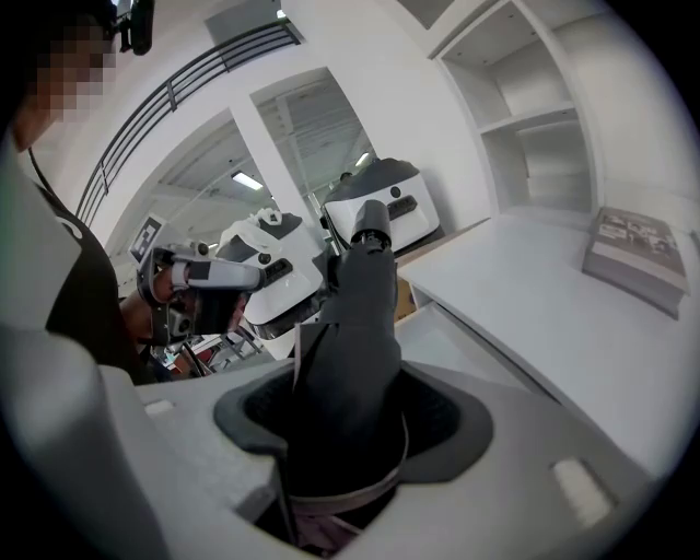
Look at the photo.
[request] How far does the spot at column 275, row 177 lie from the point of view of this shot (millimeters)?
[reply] 1241 mm
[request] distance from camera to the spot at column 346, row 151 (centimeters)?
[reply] 358.0 cm
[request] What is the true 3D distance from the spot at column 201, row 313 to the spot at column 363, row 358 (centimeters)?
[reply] 19.5 cm
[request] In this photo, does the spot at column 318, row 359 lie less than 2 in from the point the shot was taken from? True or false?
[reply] false
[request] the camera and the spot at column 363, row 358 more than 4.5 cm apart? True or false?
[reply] true
